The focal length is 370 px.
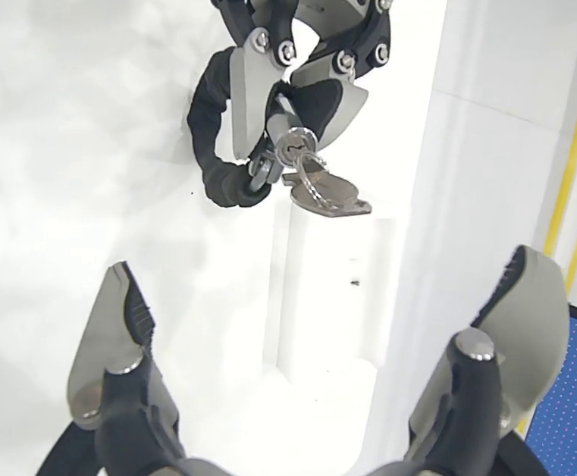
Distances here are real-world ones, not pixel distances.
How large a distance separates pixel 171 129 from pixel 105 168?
0.079 metres

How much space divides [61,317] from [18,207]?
12.3 cm

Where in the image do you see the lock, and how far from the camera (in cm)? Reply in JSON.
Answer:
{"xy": [288, 145], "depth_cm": 15.7}

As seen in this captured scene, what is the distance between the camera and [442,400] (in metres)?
0.078

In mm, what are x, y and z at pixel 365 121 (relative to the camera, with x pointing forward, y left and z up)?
(488, -101, 157)

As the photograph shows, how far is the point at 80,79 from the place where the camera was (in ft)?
1.170

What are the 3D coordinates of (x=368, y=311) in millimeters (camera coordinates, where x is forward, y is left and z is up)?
(535, -117, -112)

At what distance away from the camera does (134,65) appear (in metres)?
0.373

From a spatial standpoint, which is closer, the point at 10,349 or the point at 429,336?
the point at 10,349

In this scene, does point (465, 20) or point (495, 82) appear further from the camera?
point (495, 82)

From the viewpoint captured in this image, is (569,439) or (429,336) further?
(569,439)

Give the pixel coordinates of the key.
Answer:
(328,192)

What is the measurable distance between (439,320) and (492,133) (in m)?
0.827

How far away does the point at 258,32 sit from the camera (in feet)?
0.499

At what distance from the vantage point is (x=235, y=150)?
0.170 metres

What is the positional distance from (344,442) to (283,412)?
15.4 centimetres

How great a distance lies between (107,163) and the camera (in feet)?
1.254

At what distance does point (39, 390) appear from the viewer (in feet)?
1.317

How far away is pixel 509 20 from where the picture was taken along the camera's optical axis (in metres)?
1.308
